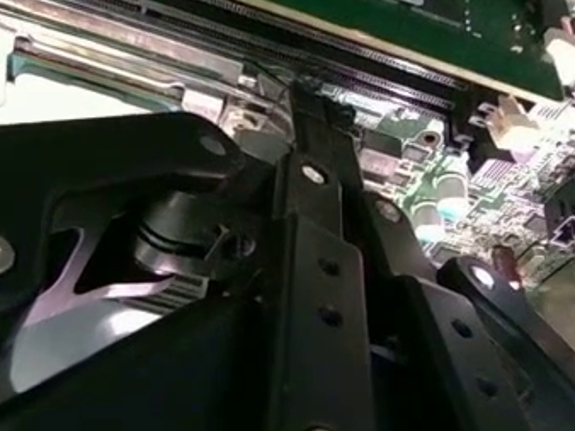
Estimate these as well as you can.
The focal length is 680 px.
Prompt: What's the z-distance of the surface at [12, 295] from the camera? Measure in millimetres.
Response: 69 mm

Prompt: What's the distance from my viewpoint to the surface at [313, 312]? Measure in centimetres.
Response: 8.1 cm

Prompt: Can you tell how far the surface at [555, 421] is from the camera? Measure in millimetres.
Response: 101 mm

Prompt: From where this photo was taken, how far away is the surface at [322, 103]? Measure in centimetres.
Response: 15.0 cm

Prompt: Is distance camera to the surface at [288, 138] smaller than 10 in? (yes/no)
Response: yes

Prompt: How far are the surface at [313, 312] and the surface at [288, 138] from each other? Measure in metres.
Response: 0.061 m

